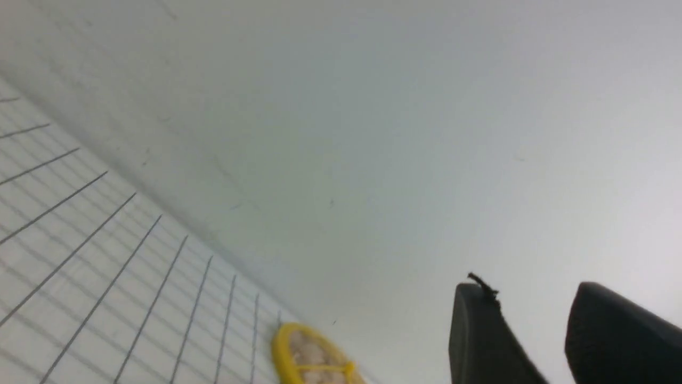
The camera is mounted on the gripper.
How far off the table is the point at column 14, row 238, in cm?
0.0
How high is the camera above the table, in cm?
27.4
